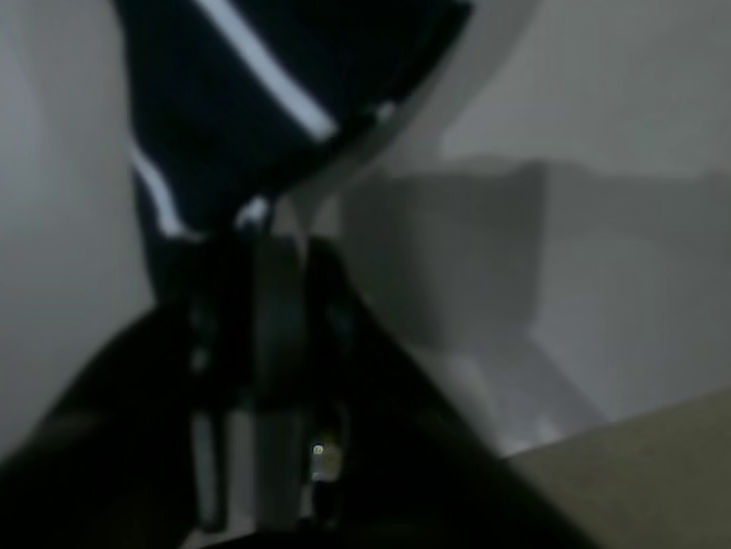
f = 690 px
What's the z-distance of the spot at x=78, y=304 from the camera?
Estimated at 17.7 cm.
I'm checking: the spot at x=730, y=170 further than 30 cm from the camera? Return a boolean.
False
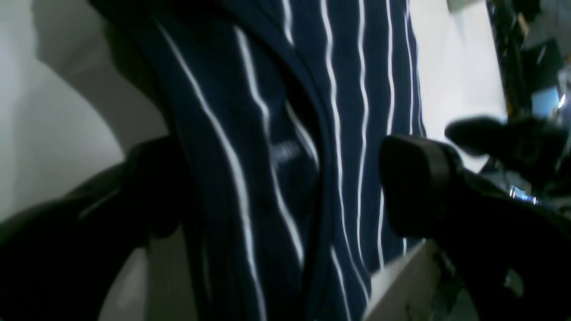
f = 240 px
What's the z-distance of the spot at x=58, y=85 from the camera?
Estimated at 8.9 cm.
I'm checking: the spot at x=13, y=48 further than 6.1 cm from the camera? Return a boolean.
True
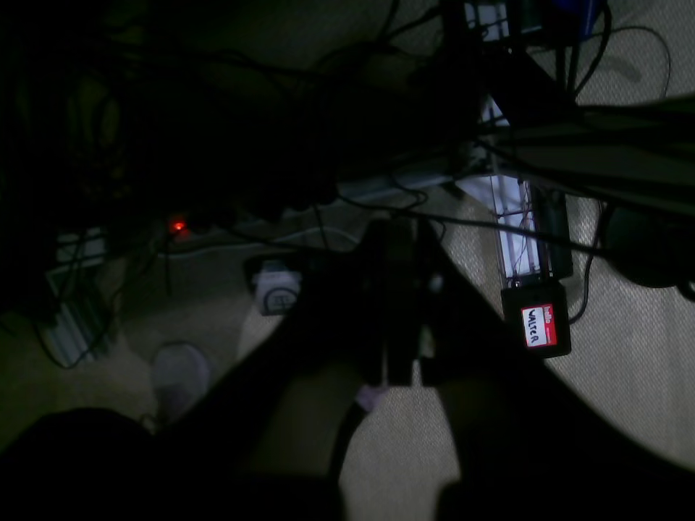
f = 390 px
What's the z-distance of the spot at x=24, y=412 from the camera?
Estimated at 87.5 cm.
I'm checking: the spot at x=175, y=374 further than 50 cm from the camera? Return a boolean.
True
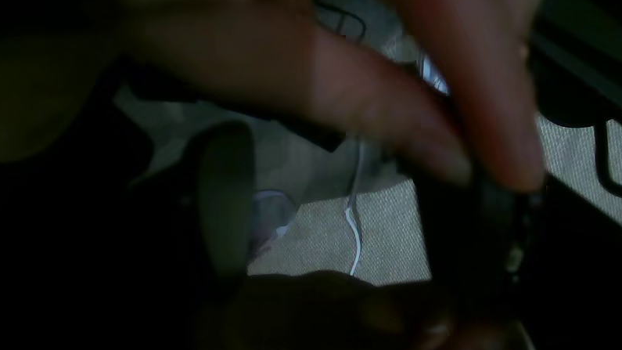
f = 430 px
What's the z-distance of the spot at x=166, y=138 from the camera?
Estimated at 71.5 cm.
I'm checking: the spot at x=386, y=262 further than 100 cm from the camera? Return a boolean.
False
